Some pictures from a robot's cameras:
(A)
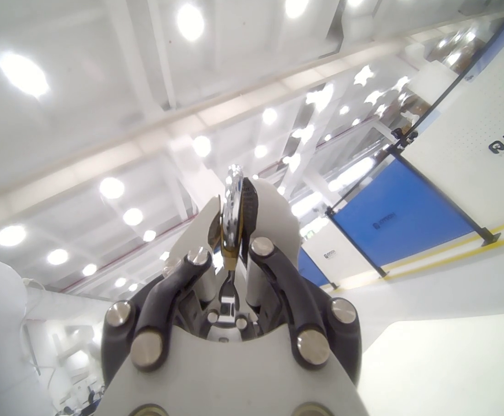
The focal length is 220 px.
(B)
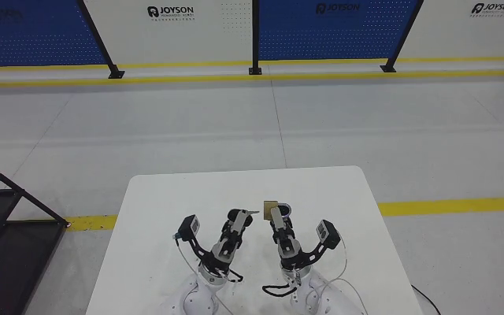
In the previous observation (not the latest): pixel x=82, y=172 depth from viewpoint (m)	2.55
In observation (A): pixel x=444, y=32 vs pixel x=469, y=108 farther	pixel x=444, y=32
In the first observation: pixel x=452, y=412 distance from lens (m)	0.29
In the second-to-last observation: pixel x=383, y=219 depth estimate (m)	2.74
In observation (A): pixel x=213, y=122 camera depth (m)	3.03
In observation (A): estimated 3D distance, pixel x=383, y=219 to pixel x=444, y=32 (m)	5.63
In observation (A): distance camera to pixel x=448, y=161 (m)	1.87
